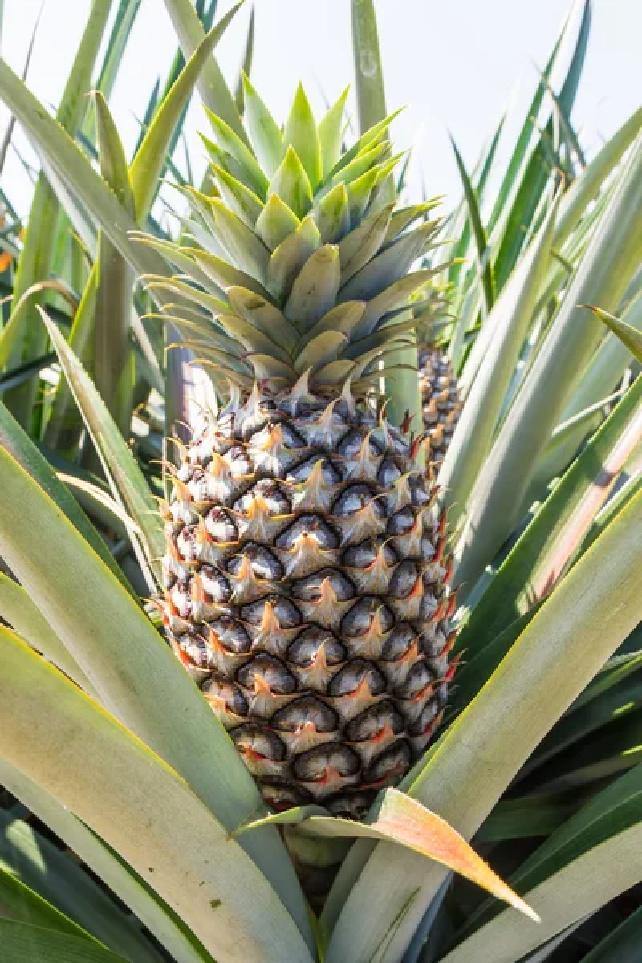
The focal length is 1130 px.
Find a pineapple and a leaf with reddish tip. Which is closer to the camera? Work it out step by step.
Pineapple: at (307, 467), depth ≈ 47.3 cm
Leaf with reddish tip: at (421, 840), depth ≈ 38.0 cm
Comparison: 38.0 < 47.3
Closer: leaf with reddish tip
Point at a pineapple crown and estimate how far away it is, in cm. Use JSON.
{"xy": [294, 254], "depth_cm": 48.4}
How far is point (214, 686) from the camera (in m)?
0.481
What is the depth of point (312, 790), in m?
0.479
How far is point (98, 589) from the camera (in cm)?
38.0
